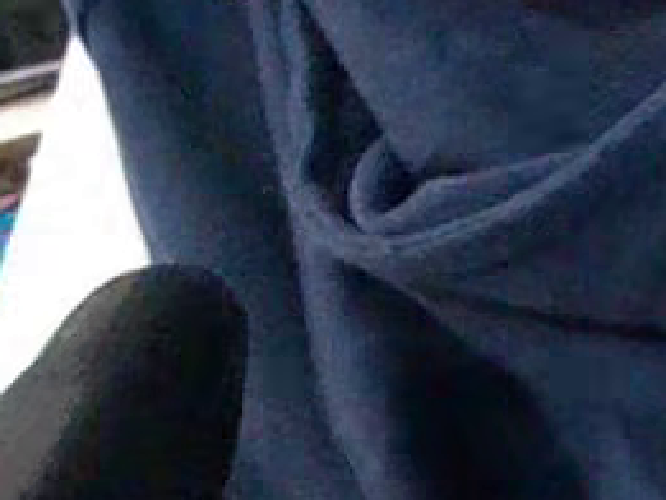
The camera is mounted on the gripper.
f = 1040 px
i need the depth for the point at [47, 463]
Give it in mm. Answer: 71 mm
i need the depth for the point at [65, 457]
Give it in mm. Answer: 72 mm
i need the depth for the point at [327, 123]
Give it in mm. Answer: 130 mm
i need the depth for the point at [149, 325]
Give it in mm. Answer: 88 mm
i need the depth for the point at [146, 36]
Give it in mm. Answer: 148 mm
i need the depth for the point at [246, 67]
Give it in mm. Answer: 144 mm
